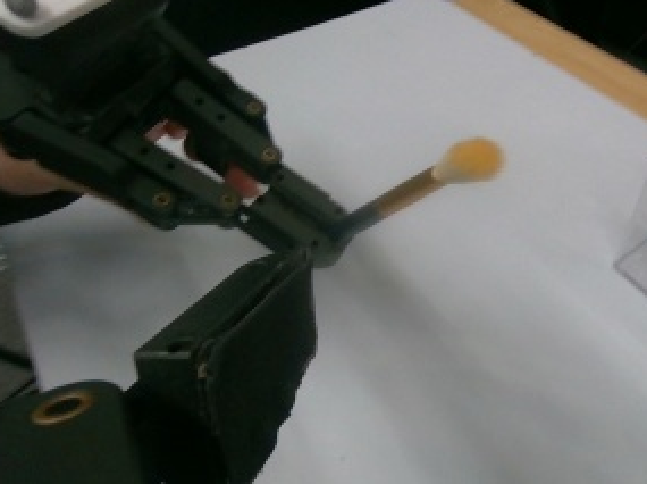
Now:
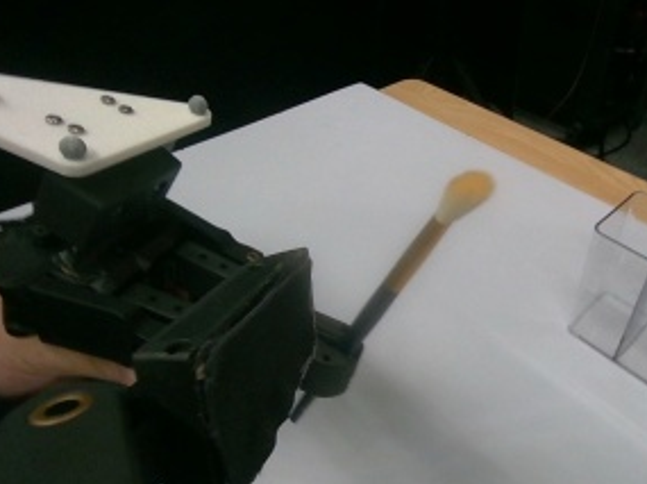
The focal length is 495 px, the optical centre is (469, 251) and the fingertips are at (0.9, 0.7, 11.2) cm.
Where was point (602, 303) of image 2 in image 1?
out of view
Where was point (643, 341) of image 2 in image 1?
out of view
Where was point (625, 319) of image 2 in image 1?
out of view
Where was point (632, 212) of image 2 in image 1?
out of view
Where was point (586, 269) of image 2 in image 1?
[640, 203]
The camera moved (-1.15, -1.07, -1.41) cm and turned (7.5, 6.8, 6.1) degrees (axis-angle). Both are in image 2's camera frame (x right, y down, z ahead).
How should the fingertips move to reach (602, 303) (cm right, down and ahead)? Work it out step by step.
In image 1: out of view, so can't triangulate
Depth by eye ≈ 33.7 cm
Right of the camera = (x - centre x) * depth / focal length = (602 - 469) * 33.7 / 495 = 9.1 cm
Down from the camera = (y - centre y) * depth / focal length = (303 - 251) * 33.7 / 495 = 3.5 cm
From the fingertips = (right, down, depth) - fingertips = (9.1, 3.5, 33.7) - (0.9, 0.7, 11.2) = (8.2, 2.8, 22.5) cm
Between the fingers? no
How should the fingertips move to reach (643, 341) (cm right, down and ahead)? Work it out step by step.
In image 1: out of view, so can't triangulate
Depth by eye ≈ 32.6 cm
Right of the camera = (x - centre x) * depth / focal length = (643 - 469) * 32.6 / 495 = 11.5 cm
Down from the camera = (y - centre y) * depth / focal length = (341 - 251) * 32.6 / 495 = 5.9 cm
From the fingertips = (right, down, depth) - fingertips = (11.5, 5.9, 32.6) - (0.9, 0.7, 11.2) = (10.6, 5.2, 21.4) cm
Between the fingers? no
